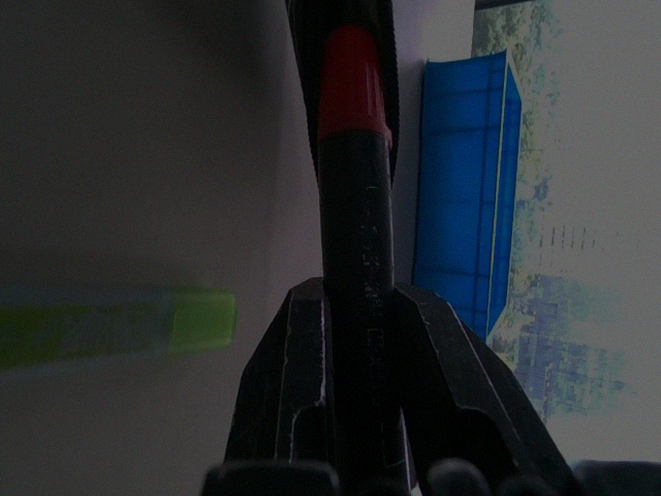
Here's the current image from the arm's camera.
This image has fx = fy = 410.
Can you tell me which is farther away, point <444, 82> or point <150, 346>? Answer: point <444, 82>
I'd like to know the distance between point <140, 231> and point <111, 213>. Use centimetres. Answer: 1.3
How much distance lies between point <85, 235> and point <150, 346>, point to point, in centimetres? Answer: 4.4
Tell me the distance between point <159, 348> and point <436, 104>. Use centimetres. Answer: 38.8
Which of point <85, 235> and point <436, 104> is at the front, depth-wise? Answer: point <85, 235>
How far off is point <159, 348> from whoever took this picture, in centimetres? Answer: 14.4
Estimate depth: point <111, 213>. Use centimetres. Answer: 13.4
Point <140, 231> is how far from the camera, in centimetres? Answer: 14.4
